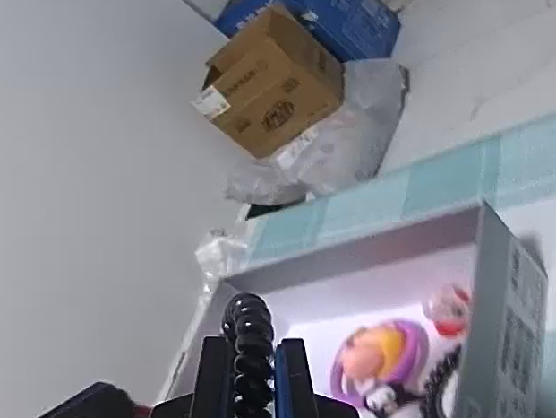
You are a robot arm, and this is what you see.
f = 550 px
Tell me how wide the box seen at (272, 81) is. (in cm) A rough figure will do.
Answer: My estimate is 29 cm.
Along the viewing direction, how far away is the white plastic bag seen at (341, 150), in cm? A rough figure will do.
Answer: Approximately 110 cm.
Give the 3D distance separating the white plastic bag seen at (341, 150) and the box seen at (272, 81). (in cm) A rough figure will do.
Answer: Straight line: 21 cm.
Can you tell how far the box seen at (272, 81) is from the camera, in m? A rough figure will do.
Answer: 1.14 m or so.
